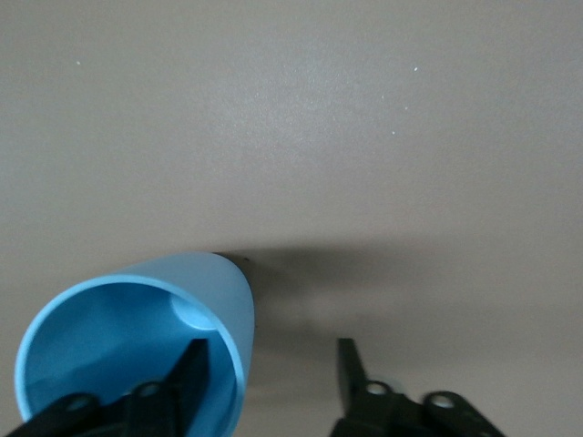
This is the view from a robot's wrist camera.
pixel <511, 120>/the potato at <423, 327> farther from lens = not in frame
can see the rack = nope
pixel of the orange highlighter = no orange highlighter visible
